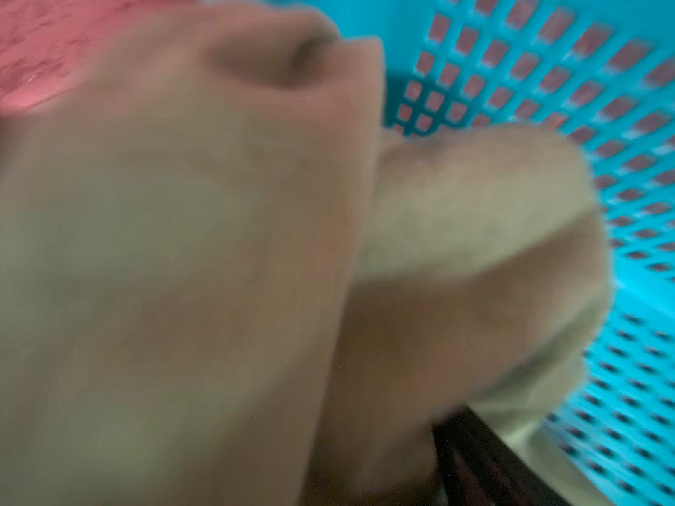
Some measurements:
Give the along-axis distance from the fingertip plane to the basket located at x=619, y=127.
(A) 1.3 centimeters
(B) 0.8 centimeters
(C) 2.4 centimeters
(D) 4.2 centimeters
(D)
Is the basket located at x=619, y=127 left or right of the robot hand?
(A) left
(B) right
(B)
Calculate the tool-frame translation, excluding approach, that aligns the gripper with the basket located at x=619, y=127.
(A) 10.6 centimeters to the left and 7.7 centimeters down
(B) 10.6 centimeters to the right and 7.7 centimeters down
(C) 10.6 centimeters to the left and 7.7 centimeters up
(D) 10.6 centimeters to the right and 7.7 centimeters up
(D)
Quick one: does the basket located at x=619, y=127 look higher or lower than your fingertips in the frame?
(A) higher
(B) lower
(A)
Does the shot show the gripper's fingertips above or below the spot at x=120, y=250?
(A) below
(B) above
(A)
